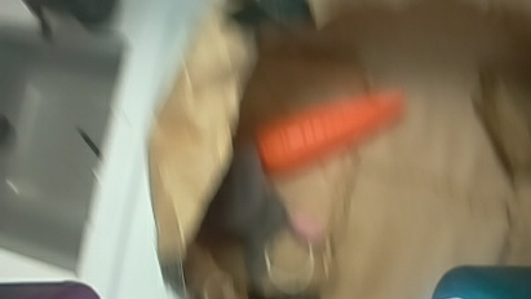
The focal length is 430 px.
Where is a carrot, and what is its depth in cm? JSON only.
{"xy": [330, 131], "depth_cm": 29.0}
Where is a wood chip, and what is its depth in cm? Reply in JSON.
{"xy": [507, 119], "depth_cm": 27.5}
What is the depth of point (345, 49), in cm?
29.0
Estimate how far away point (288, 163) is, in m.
0.291
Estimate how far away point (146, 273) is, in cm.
31.9
